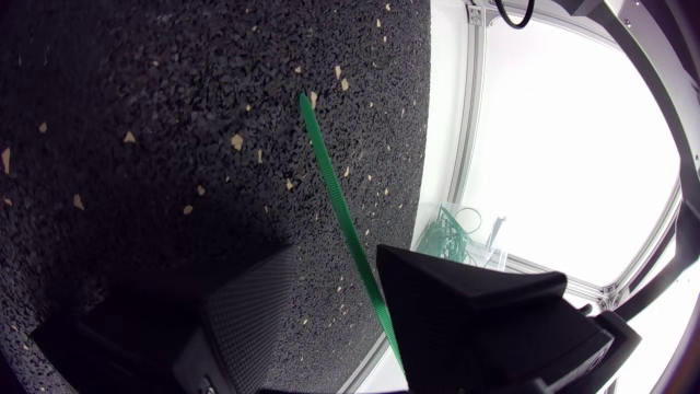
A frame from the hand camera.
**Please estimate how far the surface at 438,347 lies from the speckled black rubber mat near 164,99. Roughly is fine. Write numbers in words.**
One hundred seven millimetres.

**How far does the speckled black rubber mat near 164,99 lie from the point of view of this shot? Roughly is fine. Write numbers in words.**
Fifty-one millimetres.

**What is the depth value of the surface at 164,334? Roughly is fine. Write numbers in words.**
Thirty-five millimetres.

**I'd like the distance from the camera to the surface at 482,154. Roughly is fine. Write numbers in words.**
Five hundred eighty-two millimetres.

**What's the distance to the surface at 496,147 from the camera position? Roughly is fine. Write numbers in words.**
Five hundred forty-eight millimetres.

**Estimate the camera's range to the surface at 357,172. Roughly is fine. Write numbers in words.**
One hundred fifty millimetres.

